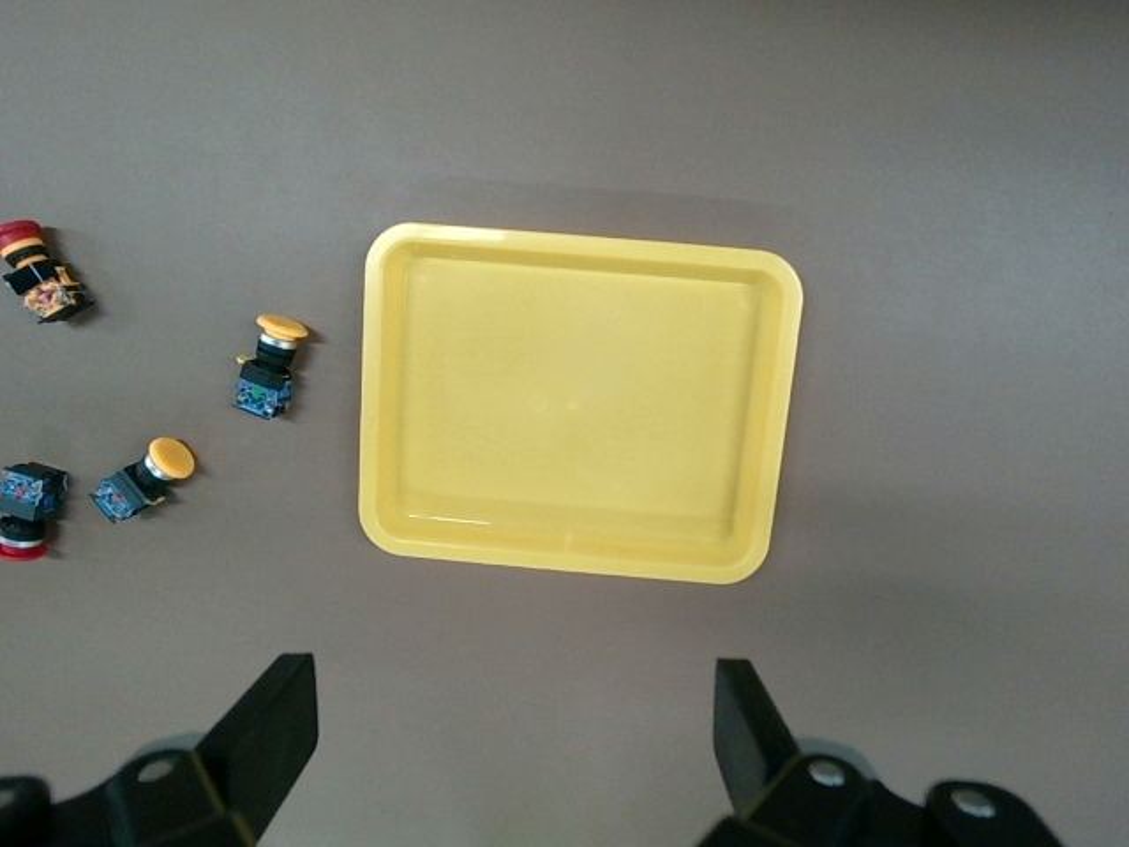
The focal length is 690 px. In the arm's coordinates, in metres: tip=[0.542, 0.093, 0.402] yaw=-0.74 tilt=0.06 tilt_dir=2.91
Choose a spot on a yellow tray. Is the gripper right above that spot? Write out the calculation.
Yellow tray: pixel (583, 399)
Going straight down, the gripper lands at: (576, 427)
Error right in the image ≈ 0.006 m
Error up in the image ≈ 0.023 m
Image right, in the arm's axes = (cos(yaw), sin(yaw)) = (cos(-0.74), sin(-0.74)) = (0.738, -0.674)
Image up, in the arm's axes = (-sin(yaw), cos(yaw)) = (0.674, 0.738)
Move = error right × image right + error up × image up = 0.006 × (0.738, -0.674) + 0.023 × (0.674, 0.738) = (0.020, 0.013) m
New position = tip + move = (0.542, 0.093) + (0.020, 0.013) = (0.562, 0.106) m
Length of the move = √(0.020² + 0.013²) = 0.024 m
Lined up (within 0.02 m)? 0.024 ≥ 0.02, so no
